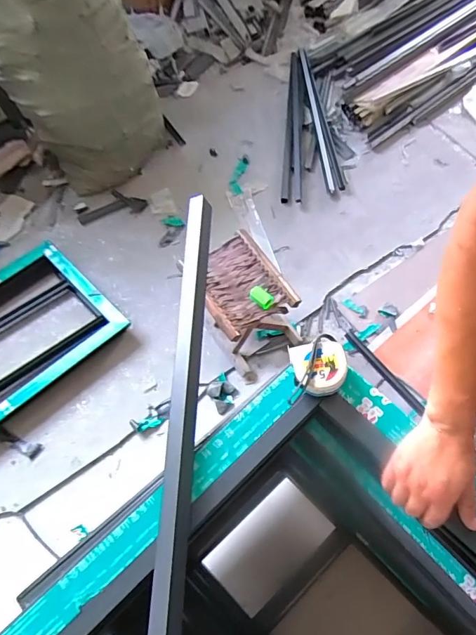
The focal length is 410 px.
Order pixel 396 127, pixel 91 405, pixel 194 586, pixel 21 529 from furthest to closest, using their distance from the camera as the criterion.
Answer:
pixel 396 127
pixel 91 405
pixel 21 529
pixel 194 586

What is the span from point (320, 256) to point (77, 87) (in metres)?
0.95

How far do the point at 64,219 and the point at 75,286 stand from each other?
1.191 ft

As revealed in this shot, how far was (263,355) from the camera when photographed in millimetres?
1470

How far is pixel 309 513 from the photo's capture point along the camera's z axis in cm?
116.6

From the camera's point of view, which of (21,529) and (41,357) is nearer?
(21,529)

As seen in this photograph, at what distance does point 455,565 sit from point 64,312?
5.062ft

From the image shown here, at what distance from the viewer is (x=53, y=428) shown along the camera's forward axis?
1404mm

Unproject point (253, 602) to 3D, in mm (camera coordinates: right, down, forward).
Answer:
(41, 773, 993)

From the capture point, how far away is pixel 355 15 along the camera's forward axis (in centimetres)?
229.9

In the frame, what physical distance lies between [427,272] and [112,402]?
4.067 feet

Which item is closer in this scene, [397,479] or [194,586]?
[397,479]

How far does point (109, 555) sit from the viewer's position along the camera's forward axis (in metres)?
0.45

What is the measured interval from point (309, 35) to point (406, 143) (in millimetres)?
816

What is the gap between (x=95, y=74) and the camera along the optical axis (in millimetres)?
1619

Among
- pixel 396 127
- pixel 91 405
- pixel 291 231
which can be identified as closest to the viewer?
pixel 91 405

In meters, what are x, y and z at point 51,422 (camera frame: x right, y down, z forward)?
(-0.579, 0.363, 1.423)

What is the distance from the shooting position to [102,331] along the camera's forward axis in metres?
1.53

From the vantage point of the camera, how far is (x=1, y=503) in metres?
1.28

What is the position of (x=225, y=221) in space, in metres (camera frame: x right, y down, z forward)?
(-0.018, -0.360, 1.805)

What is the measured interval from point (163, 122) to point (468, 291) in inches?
78.58

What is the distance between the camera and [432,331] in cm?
137.7

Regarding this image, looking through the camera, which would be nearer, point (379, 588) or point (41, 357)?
point (379, 588)
